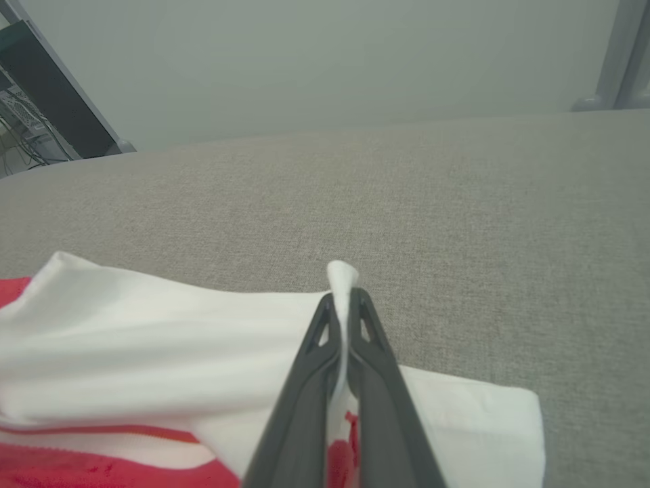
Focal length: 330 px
**What distance is there between point (181, 87) and point (369, 157) in mm? Just the number.**
578

**Estimate the camera's range to point (599, 320). (in mm) Just the number.**
126

**Work out how far point (599, 320) is from point (43, 94). (in mm) Just the number.**
1535

**Now determine: point (217, 257) or point (369, 157), which is farther from the camera?**
point (369, 157)

